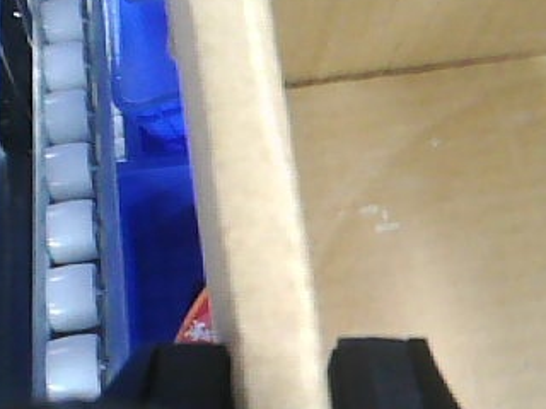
Which is at a greater distance from the camera, point column 224, row 379 or point column 418, row 195? Use a full sentence.
Answer:
Between point column 224, row 379 and point column 418, row 195, the more distant from the lens is point column 418, row 195.
depth of point column 41, row 133
I need it in inches. Use a full sentence.
Answer:
In camera coordinates, point column 41, row 133 has a depth of 18.4 inches.
How much further away from here is point column 533, row 224 than point column 142, row 396? I need it in inches. Use a full sentence.
Answer:
Measured from the camera, point column 533, row 224 sits behind point column 142, row 396 by 8.7 inches.
Report the depth value at point column 463, row 353. I need it in inches. Use a full sentence.
Answer:
The range from the camera to point column 463, row 353 is 11.6 inches.
